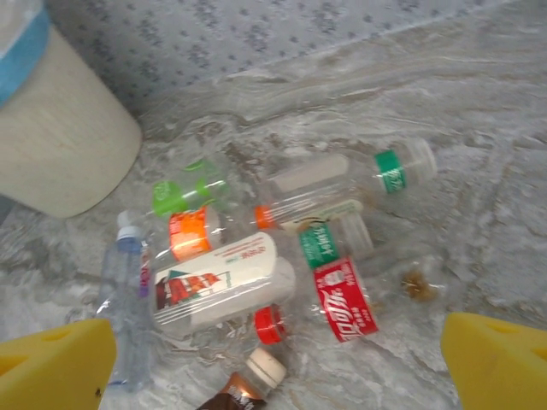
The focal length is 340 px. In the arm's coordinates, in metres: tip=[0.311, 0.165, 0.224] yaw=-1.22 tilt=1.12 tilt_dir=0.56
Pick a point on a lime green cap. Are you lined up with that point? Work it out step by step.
Lime green cap: pixel (171, 196)
Spot straight below the gripper: (390, 403)
Gap right in the picture ≈ -0.190 m
Gap up in the picture ≈ 0.209 m
Picture right, in the arm's axes = (cos(yaw), sin(yaw)) = (cos(-1.22), sin(-1.22)) = (0.344, -0.939)
Picture up, in the arm's axes = (-sin(yaw), cos(yaw)) = (0.939, 0.344)
Move = gap right · picture right + gap up · picture up = -0.190 · (0.344, -0.939) + 0.209 · (0.939, 0.344) = (0.131, 0.250) m
New position = tip + move = (0.311, 0.165) + (0.131, 0.250) = (0.442, 0.415) m
Length of the move = √(0.131² + 0.250²) = 0.282 m
Lined up (within 0.02 m)? 0.282 ≥ 0.02, so no
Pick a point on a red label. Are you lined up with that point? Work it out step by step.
Red label: pixel (347, 300)
Spot straight below the gripper: (390, 403)
Gap right in the picture ≈ -0.009 m
Gap up in the picture ≈ 0.060 m
Picture right, in the arm's axes = (cos(yaw), sin(yaw)) = (cos(-1.22), sin(-1.22)) = (0.344, -0.939)
Picture up, in the arm's axes = (-sin(yaw), cos(yaw)) = (0.939, 0.344)
Move = gap right · picture right + gap up · picture up = -0.009 · (0.344, -0.939) + 0.060 · (0.939, 0.344) = (0.053, 0.029) m
New position = tip + move = (0.311, 0.165) + (0.053, 0.029) = (0.364, 0.194) m
Length of the move = √(0.053² + 0.029²) = 0.060 m
Lined up (within 0.02 m)? 0.060 ≥ 0.02, so no
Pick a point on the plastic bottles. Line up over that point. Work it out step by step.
Plastic bottles: pixel (223, 282)
Spot straight below the gripper: (390, 403)
Gap right in the picture ≈ -0.110 m
Gap up in the picture ≈ 0.090 m
Picture right, in the arm's axes = (cos(yaw), sin(yaw)) = (cos(-1.22), sin(-1.22)) = (0.344, -0.939)
Picture up, in the arm's axes = (-sin(yaw), cos(yaw)) = (0.939, 0.344)
Move = gap right · picture right + gap up · picture up = -0.110 · (0.344, -0.939) + 0.090 · (0.939, 0.344) = (0.047, 0.134) m
New position = tip + move = (0.311, 0.165) + (0.047, 0.134) = (0.358, 0.299) m
Length of the move = √(0.047² + 0.134²) = 0.142 m
Already lined up (within 0.02 m)? 0.142 ≥ 0.02, so no
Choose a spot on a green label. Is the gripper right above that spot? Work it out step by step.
Green label: pixel (391, 171)
Spot straight below the gripper: (390, 403)
Gap right in the picture ≈ 0.045 m
Gap up in the picture ≈ 0.172 m
Picture right, in the arm's axes = (cos(yaw), sin(yaw)) = (cos(-1.22), sin(-1.22)) = (0.344, -0.939)
Picture up, in the arm's axes = (-sin(yaw), cos(yaw)) = (0.939, 0.344)
Move = gap right · picture right + gap up · picture up = 0.045 · (0.344, -0.939) + 0.172 · (0.939, 0.344) = (0.177, 0.017) m
New position = tip + move = (0.311, 0.165) + (0.177, 0.017) = (0.488, 0.182) m
Length of the move = √(0.177² + 0.017²) = 0.178 m
Lined up (within 0.02 m)? 0.178 ≥ 0.02, so no
